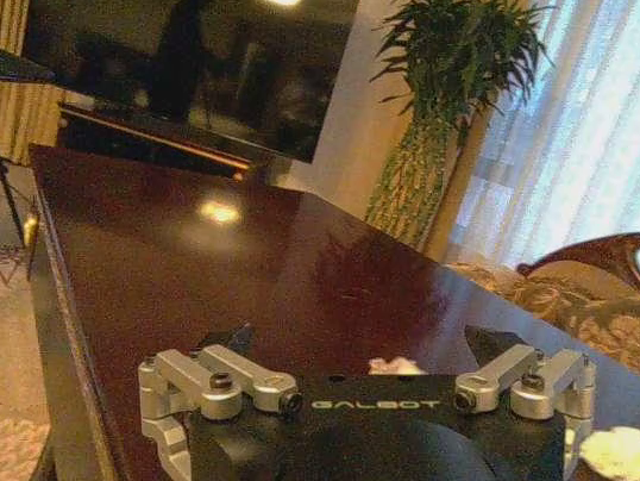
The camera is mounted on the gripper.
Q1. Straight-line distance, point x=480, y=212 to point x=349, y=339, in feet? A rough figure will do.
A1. 8

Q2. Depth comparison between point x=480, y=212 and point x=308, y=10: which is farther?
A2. point x=480, y=212

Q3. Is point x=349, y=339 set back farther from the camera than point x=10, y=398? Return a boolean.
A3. false

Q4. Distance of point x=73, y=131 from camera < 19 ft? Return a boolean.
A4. true

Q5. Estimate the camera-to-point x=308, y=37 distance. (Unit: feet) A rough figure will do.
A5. 7

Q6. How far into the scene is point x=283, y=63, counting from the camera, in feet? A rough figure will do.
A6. 7

